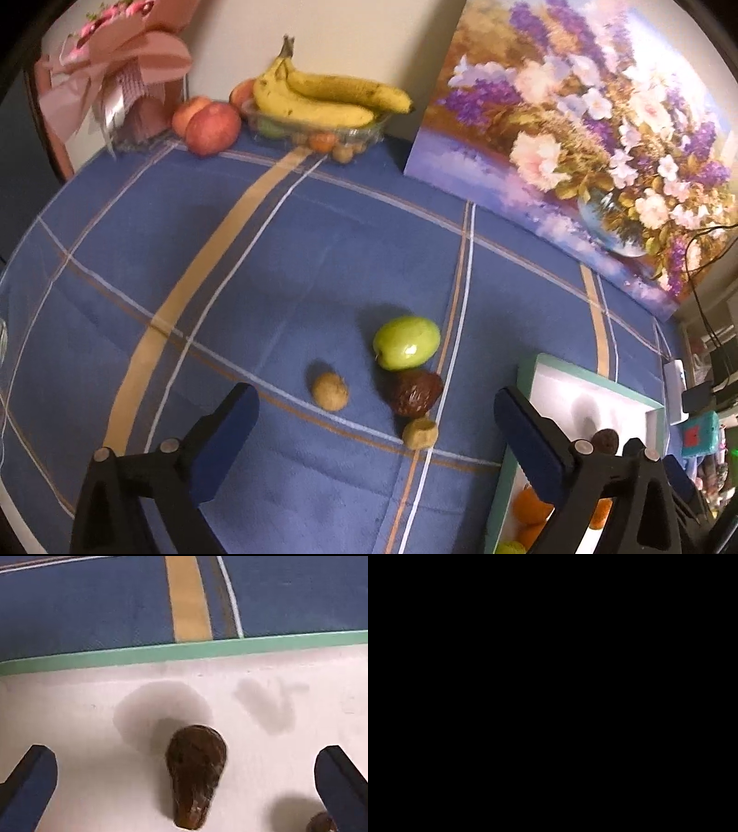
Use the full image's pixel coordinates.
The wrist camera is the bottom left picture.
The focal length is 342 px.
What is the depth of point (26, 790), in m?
0.083
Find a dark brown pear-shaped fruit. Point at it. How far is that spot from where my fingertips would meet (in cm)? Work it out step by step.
Where the fingertips would meet: at (186, 748), depth ≈ 12.9 cm
Dark brown pear-shaped fruit: at (196, 780), depth ≈ 16.3 cm
Forward = object depth - fingertip depth = 16.3 - 12.9 = 3.4 cm
Right of the fingertips ≈ 0.5 cm
Down from the fingertips ≈ 2.7 cm
Total distance = √(forward² + right² + down²) = √(3.4² + 0.5² + 2.7²) = 4.4 cm
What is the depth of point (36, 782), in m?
0.089
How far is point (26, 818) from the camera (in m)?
0.079
